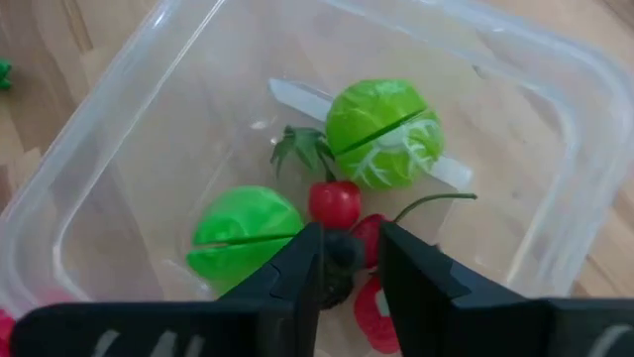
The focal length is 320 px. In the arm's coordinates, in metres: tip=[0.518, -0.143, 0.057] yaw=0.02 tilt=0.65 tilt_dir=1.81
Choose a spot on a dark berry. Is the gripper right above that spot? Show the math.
Dark berry: pixel (341, 252)
Where the gripper would land: (357, 239)
Offset right in the picture ~ -0.006 m
Offset up in the picture ~ -0.006 m
Picture right, in the arm's axes = (cos(yaw), sin(yaw)) = (cos(0.02), sin(0.02)) = (1.000, 0.020)
Picture up, in the arm's axes = (-sin(yaw), cos(yaw)) = (-0.020, 1.000)
Move = offset right * picture right + offset up * picture up = -0.006 * (1.000, 0.020) + (-0.006) * (-0.020, 1.000) = (-0.006, -0.006) m
Goal = tip + move = (0.518, -0.143) + (-0.006, -0.006) = (0.512, -0.149) m
Length of the move = sqrt((-0.006)**2 + (-0.006)**2) = 0.008 m
Lined up (within 0.02 m)? 0.008 < 0.02, so yes
